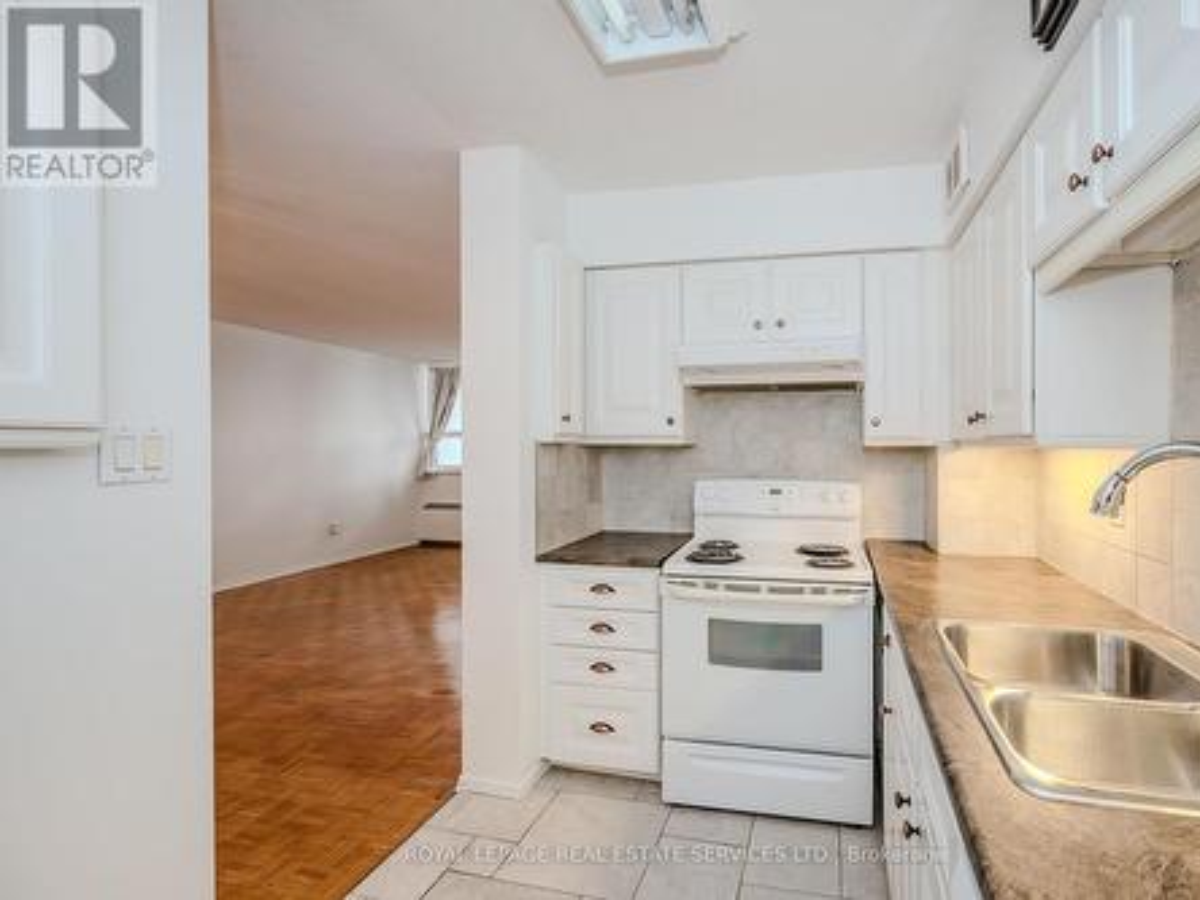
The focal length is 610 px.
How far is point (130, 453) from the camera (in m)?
1.17
